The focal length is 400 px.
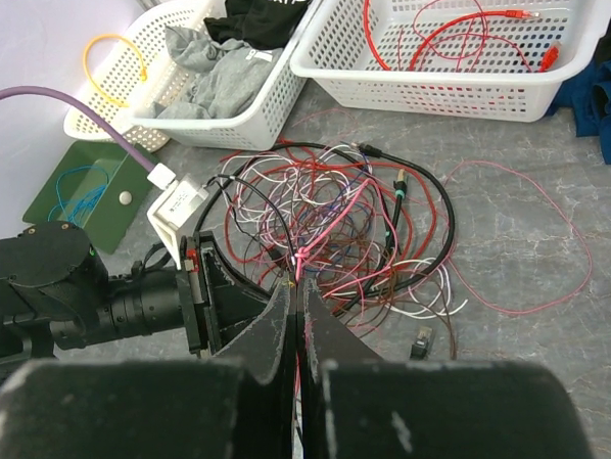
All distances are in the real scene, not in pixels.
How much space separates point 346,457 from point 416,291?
42.3 cm

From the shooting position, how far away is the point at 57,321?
0.987ft

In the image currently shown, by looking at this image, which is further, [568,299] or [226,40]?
[226,40]

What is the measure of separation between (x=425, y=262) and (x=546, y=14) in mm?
386

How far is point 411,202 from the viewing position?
49.0 cm

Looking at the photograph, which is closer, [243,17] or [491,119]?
[491,119]

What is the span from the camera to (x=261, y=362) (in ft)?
0.244

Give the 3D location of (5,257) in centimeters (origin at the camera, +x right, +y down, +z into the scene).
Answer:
(-20.5, 1.9, 26.9)

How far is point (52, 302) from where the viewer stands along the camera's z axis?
10.74 inches

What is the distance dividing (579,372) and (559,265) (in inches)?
4.03

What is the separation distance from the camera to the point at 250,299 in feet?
1.123

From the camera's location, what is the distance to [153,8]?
850 mm

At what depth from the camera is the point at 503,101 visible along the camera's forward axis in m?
0.439

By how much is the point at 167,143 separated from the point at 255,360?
73.1cm

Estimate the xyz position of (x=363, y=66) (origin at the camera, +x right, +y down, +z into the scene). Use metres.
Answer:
(0.091, -0.256, 0.627)

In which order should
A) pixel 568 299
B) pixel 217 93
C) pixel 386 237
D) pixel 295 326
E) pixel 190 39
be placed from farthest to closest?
pixel 190 39
pixel 217 93
pixel 386 237
pixel 568 299
pixel 295 326

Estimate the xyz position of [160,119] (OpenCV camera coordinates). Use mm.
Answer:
(-212, -162, 583)

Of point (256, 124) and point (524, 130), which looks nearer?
point (524, 130)

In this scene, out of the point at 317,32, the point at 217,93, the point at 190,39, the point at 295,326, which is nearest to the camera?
the point at 295,326

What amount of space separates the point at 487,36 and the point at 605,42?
144 millimetres

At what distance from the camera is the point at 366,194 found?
51.7 centimetres

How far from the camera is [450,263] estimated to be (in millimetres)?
437

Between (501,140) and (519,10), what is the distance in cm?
20.2
